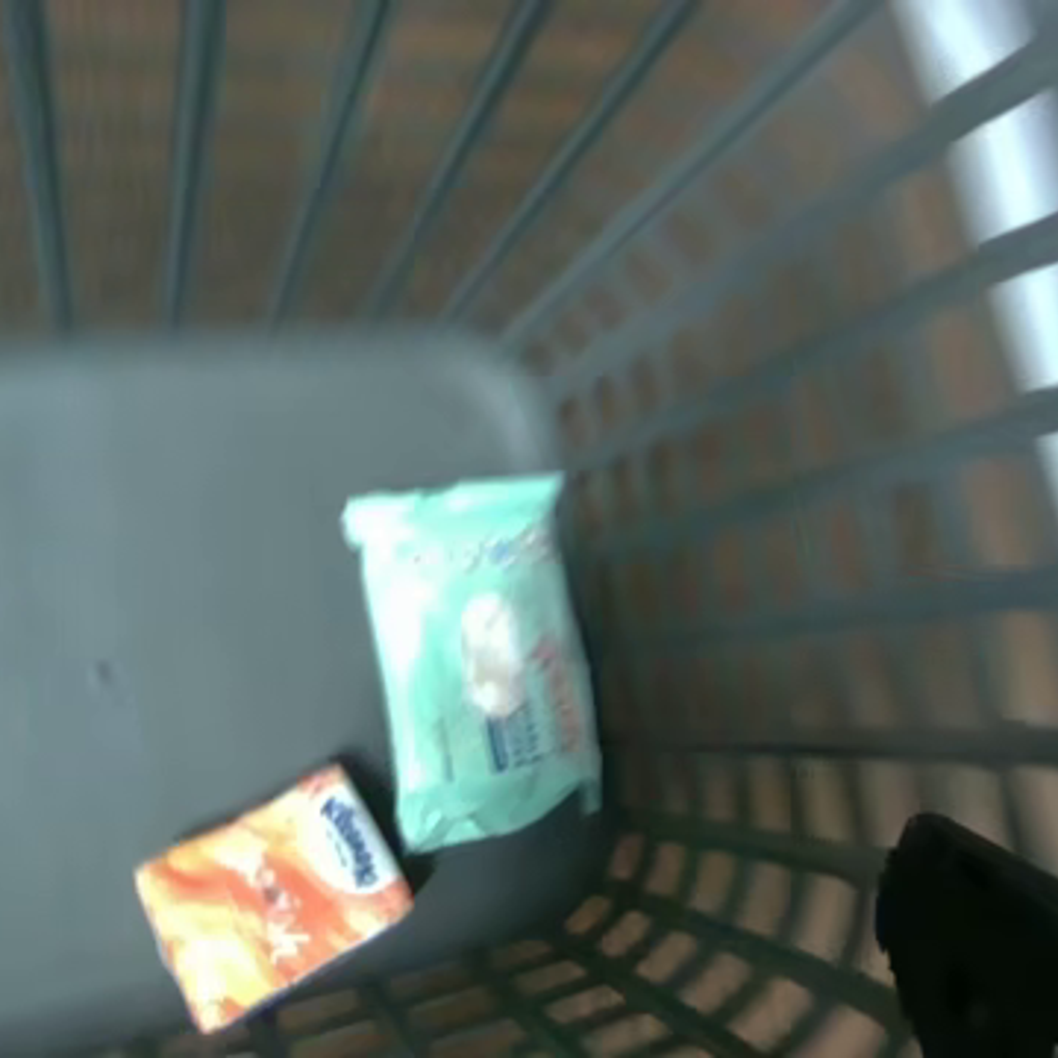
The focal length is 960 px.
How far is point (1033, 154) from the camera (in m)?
0.20
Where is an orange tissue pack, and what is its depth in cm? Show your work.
Position in the image: (274, 894)
Opposite edges: (158, 954), (387, 839)
Span in pixels = sqrt((387 - 158)^2 + (954 - 839)^2) = 256 px
Real span: about 8.0 cm
Distance from the camera = focal length * real span / span in pixels = 960 * 8.0 / 256 = 30.0 cm
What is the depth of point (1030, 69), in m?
0.19
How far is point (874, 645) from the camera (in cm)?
25.3
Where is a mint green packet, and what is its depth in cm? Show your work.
Position in the image: (474, 662)
Opposite edges: (449, 485), (499, 834)
Span in pixels = sqrt((499 - 449)^2 + (834 - 485)^2) = 353 px
Real span: about 12.6 cm
Distance from the camera = focal length * real span / span in pixels = 960 * 12.6 / 353 = 34.3 cm
